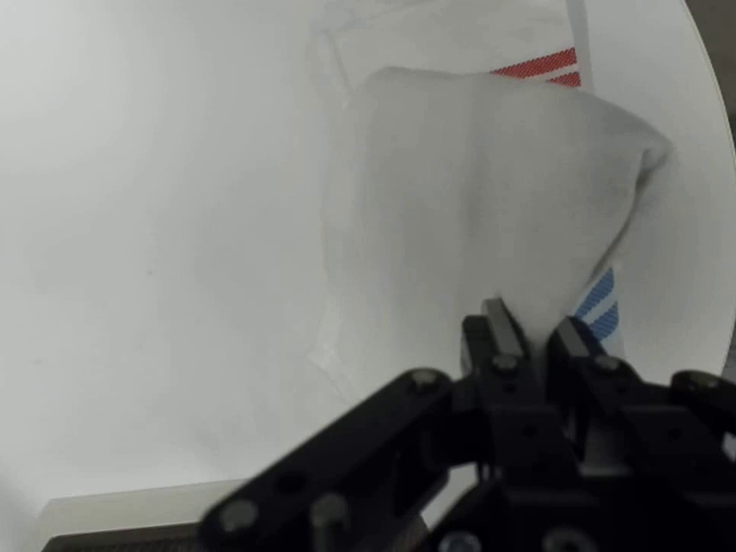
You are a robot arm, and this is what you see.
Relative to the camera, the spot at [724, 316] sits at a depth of forty-four centimetres.
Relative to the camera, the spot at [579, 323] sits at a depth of fourteen centimetres.
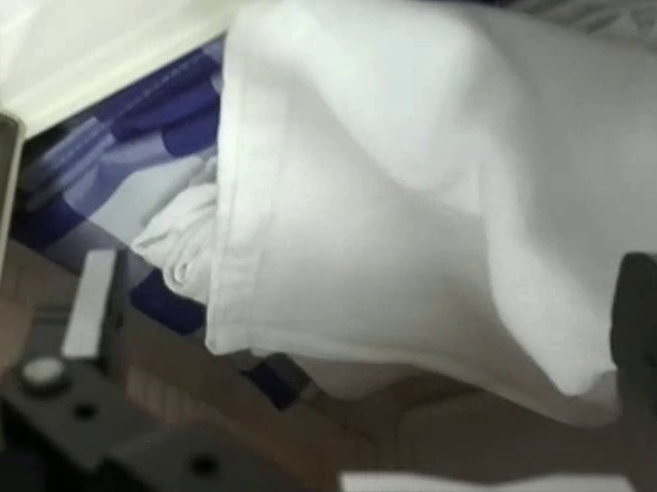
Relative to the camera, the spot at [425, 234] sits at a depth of twenty-eight centimetres.
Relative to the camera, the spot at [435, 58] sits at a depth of twenty-three centimetres.
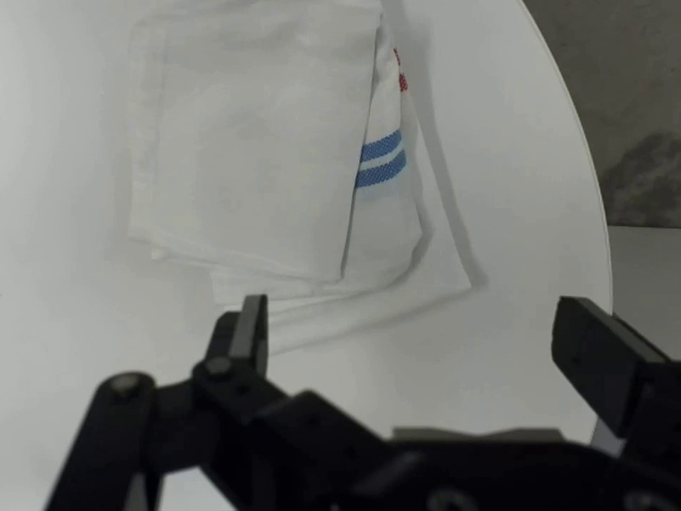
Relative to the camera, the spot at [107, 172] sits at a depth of thirty-six centimetres.
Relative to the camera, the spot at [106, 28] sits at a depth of thirty-two centimetres.
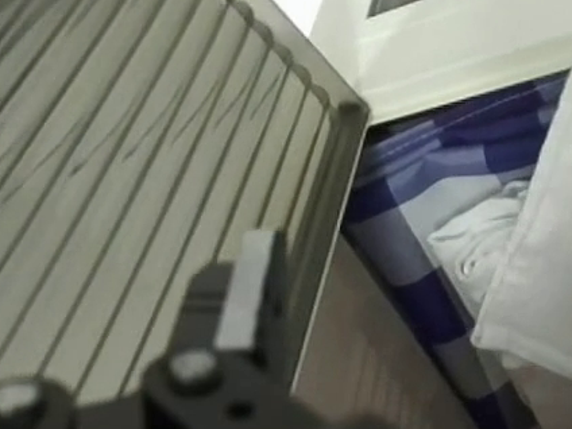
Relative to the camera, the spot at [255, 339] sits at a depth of thirteen centimetres.
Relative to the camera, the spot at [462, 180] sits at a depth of forty-one centimetres.
